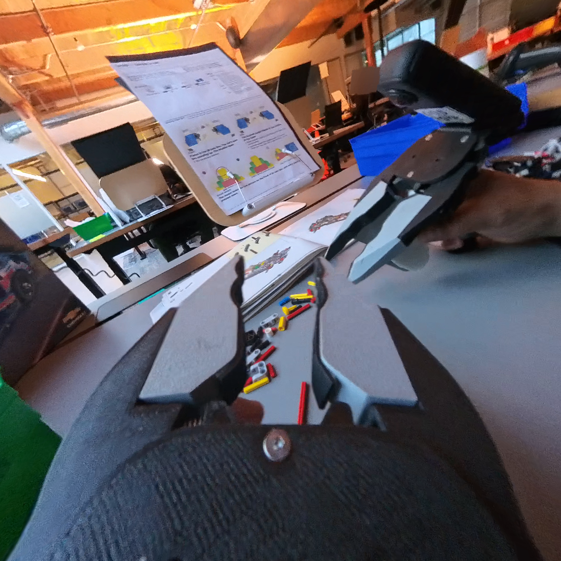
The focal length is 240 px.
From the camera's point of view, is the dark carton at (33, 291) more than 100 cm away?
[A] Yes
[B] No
[B]
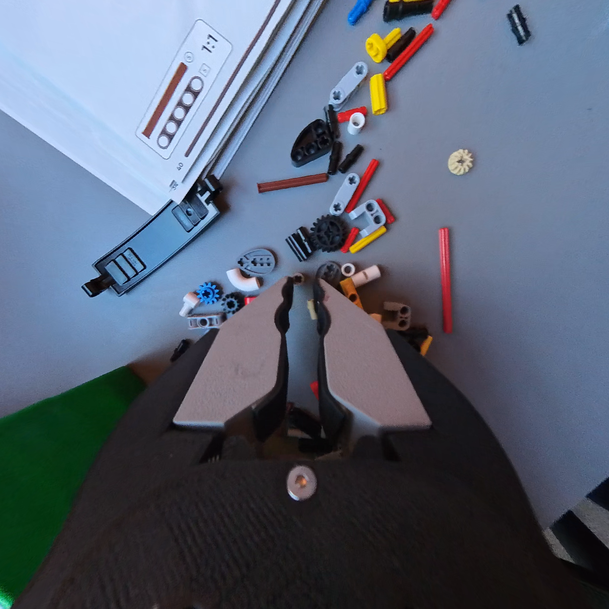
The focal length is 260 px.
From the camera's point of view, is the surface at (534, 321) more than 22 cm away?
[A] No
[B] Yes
[A]
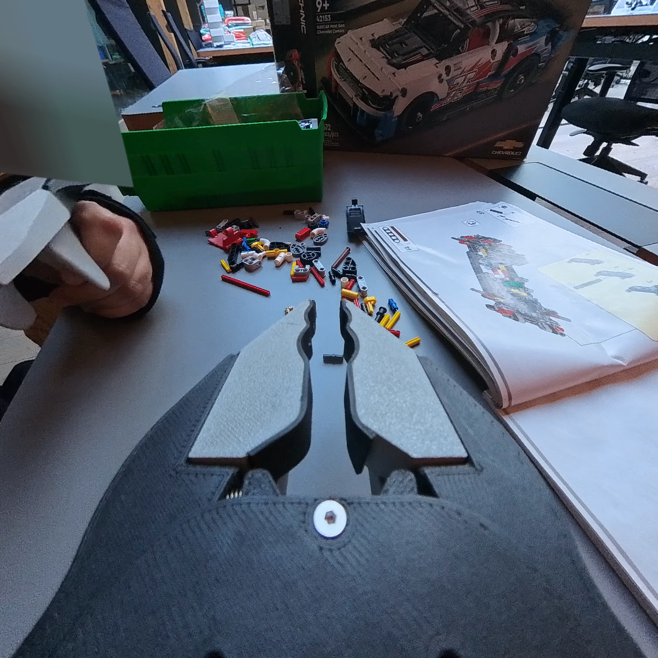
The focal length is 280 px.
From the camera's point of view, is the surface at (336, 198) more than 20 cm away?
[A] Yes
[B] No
[A]
